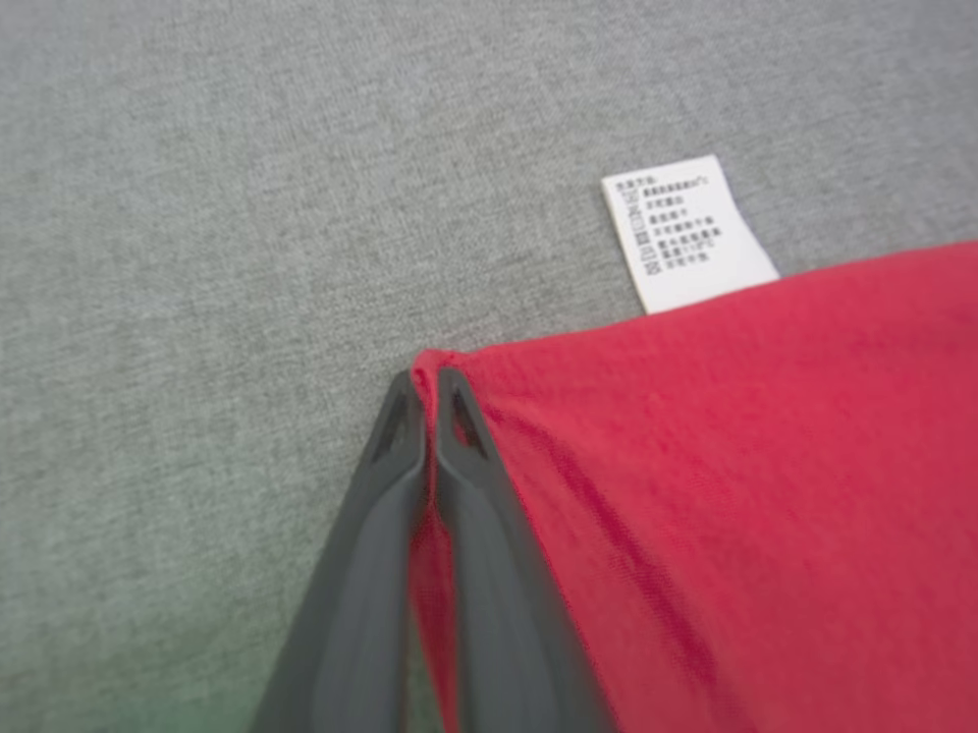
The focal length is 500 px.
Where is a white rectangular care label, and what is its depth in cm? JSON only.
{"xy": [687, 233], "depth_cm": 9.8}
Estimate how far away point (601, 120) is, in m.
0.107
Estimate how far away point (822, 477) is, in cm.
8.6
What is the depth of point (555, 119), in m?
0.107
